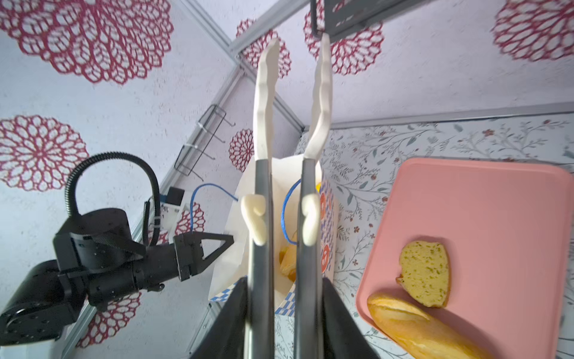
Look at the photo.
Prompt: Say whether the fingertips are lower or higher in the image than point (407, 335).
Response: higher

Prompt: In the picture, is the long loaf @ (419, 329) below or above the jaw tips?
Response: below

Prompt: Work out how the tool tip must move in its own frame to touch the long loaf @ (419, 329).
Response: right by 8.9 in, down by 10.9 in and forward by 4.9 in

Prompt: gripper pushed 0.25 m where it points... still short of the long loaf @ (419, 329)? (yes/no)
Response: no

